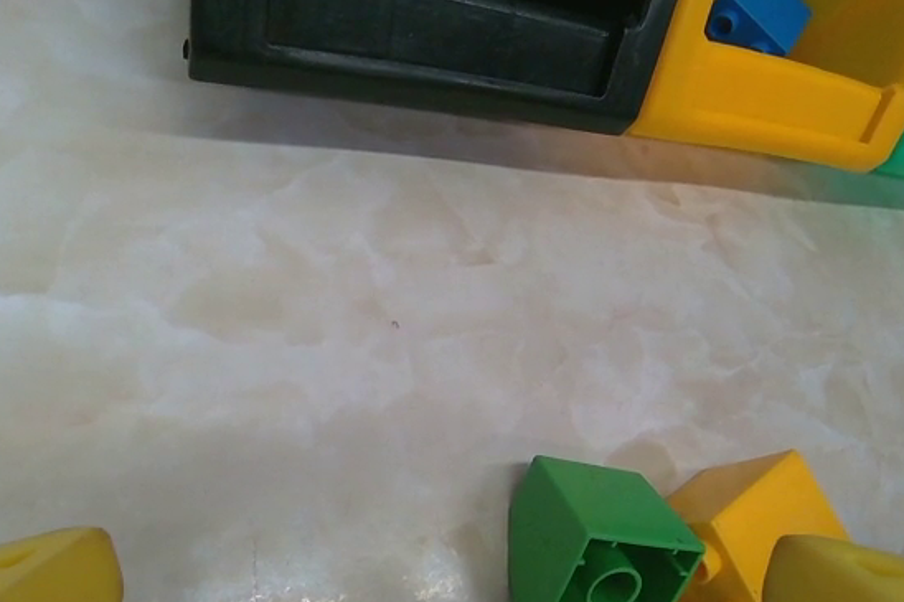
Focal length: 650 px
> Which way should the gripper drift, right or left, to steer clear of the yellow brick located at (744, 541)?
left
> If a caption for this image read 'the green brick located at (604, 554) is on the right, the yellow brick located at (744, 541) is on the left', would the caption contain an error?
yes
> Sliding the camera sideways to get the green brick located at (604, 554) out of the shot quickest, which way should it move, left or right?
left
